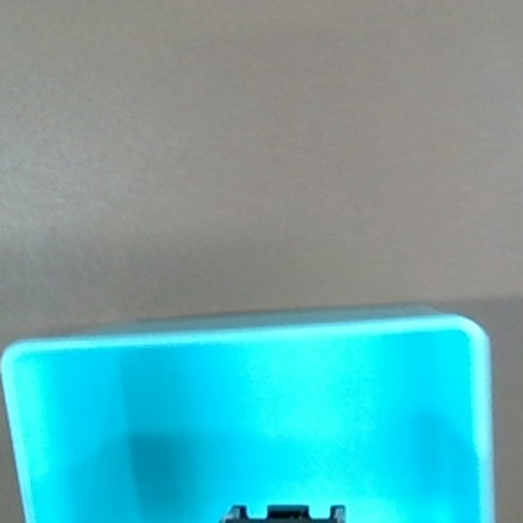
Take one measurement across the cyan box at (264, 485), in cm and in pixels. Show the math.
Physical size ≈ 14.6 cm
Edges: (22, 493), (491, 479)
Size in pixels = sqrt((491 - 22)^2 + (493 - 479)^2) = 469 px
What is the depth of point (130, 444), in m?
0.288
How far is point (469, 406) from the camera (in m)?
0.207
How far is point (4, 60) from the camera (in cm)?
26.5
